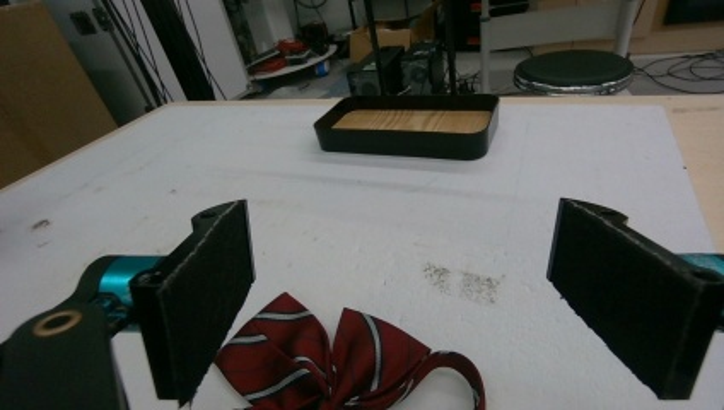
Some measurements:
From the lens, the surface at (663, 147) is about 12.8 inches away.
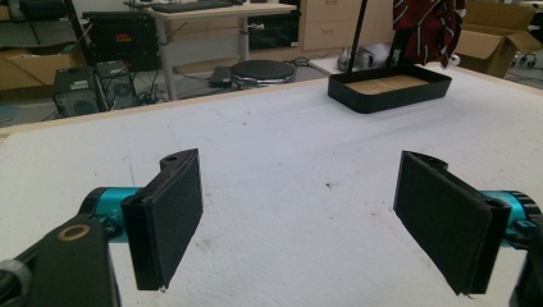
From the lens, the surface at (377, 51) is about 91.6 inches away.
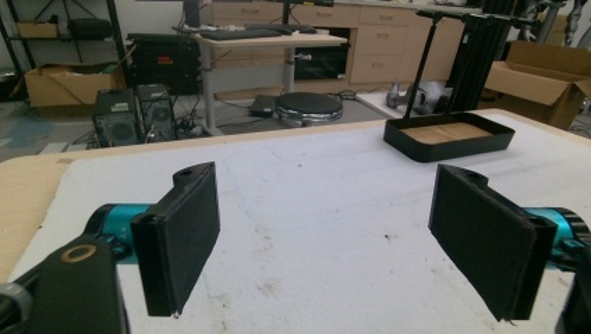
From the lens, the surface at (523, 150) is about 19.4 inches away.
